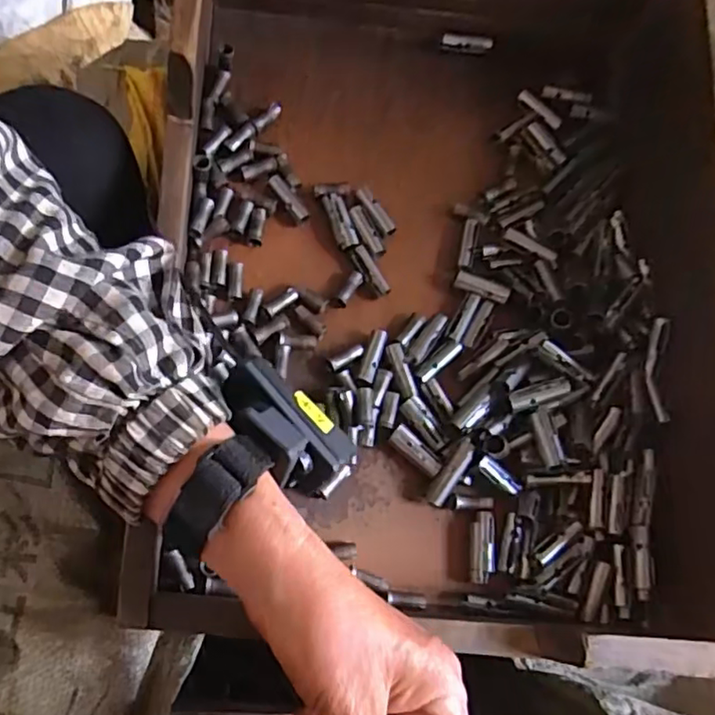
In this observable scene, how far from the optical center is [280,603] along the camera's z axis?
9.46 inches

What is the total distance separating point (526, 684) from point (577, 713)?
0.117 ft

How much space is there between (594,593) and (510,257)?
0.727 ft

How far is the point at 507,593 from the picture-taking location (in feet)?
1.25

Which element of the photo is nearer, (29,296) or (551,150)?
(29,296)

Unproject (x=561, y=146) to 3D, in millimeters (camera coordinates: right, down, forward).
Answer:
(134, -141, 501)

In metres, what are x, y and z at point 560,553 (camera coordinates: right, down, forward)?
(0.116, 0.120, 0.388)

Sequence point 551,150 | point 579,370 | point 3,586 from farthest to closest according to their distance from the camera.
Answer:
1. point 551,150
2. point 579,370
3. point 3,586

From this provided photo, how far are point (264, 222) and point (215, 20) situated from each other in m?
0.18

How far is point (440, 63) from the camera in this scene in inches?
20.55

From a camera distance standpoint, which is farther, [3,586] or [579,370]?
[579,370]

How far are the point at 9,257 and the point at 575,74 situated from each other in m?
0.42

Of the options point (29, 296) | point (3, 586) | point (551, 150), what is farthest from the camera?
point (551, 150)

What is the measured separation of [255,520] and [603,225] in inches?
13.31

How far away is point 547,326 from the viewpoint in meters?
0.43

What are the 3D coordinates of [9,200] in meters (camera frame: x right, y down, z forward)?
(-0.156, -0.069, 0.265)

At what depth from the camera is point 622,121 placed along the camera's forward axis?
496 millimetres

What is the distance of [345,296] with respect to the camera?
0.42 m

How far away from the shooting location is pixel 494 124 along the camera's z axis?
19.88 inches

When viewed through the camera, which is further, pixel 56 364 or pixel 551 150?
pixel 551 150

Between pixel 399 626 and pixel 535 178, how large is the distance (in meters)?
0.34

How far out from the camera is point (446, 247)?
46.6 centimetres

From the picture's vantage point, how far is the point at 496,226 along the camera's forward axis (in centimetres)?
47.5
